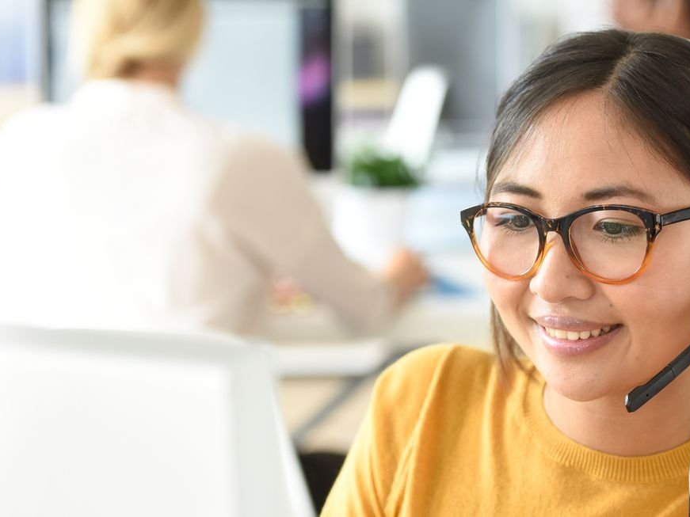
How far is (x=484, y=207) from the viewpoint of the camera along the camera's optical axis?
0.81 meters

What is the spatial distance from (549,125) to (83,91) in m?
1.01

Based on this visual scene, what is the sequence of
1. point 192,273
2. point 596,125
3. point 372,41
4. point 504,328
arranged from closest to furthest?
1. point 596,125
2. point 504,328
3. point 192,273
4. point 372,41

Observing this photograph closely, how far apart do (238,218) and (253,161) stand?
0.26 ft

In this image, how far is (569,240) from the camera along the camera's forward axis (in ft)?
2.53

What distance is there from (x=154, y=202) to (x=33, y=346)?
1143mm

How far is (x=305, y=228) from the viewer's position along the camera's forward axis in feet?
5.49

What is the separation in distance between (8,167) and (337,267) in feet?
1.61

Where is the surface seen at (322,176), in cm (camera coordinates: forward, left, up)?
(231, 5, 16)

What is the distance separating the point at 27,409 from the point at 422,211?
2681 mm

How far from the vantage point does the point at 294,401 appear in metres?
2.42

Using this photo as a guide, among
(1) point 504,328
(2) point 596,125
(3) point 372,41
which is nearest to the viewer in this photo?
(2) point 596,125

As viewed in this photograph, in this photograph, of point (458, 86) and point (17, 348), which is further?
point (458, 86)

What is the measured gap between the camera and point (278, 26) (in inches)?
87.3

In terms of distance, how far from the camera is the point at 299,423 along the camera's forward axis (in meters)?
2.28

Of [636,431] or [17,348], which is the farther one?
[636,431]

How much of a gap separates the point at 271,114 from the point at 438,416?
4.61 feet

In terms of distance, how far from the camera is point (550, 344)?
31.8 inches

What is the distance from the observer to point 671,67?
0.79 m

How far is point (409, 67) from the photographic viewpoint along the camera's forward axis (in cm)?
556

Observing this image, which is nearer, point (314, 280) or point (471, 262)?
point (314, 280)

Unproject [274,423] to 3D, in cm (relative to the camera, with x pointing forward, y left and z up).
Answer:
(43, 3, -6)

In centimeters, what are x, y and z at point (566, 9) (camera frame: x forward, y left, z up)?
(563, -100, 114)
